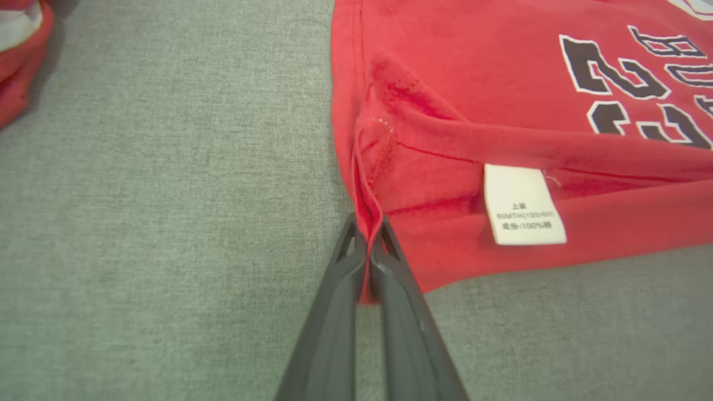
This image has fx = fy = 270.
teleop here, will the white care label fit between the pads at 0.044m open?
[a] No
[b] Yes
b

what is distance of the white care label to the camera
[a] 0.109m
[b] 0.235m
a

